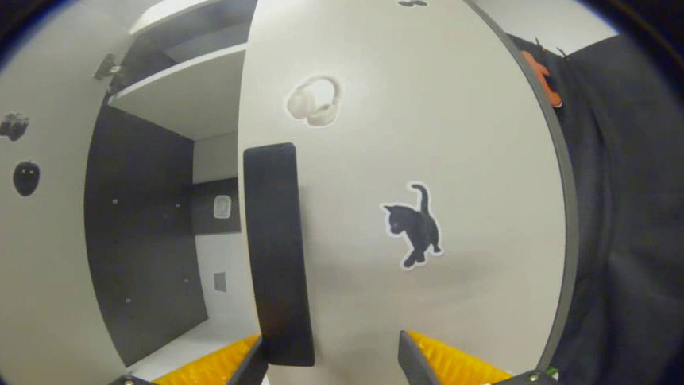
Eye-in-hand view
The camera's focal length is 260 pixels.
Q1. For this image, is the spot at (372, 245) less than 120 mm away from the camera? Answer yes or no.
A1. No

Q2. For this image, is the spot at (419, 336) less than 200 mm away from the camera? Answer yes or no.
A2. Yes

Q3. For this image, is the spot at (276, 342) less than 300 mm away from the camera? Answer yes or no.
A3. Yes

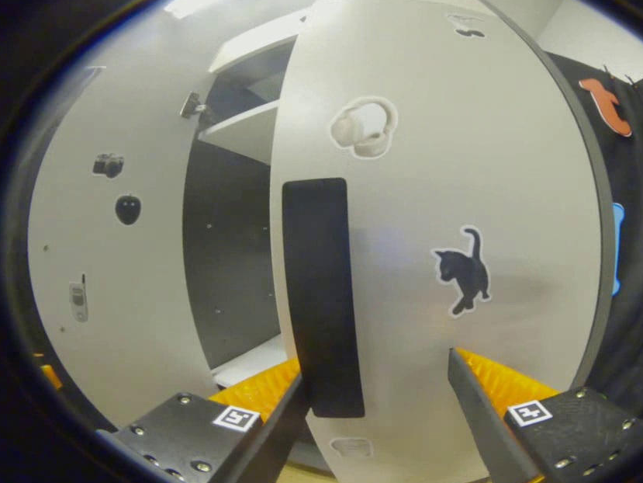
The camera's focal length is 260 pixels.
Q4. For this image, is the spot at (506, 270) less than 70 mm away from the camera? Answer yes or no.
A4. No

Q5. For this image, is the spot at (400, 405) less than 300 mm away from the camera? Answer yes or no.
A5. Yes

Q6. For this image, is the spot at (405, 351) less than 300 mm away from the camera? Answer yes or no.
A6. Yes

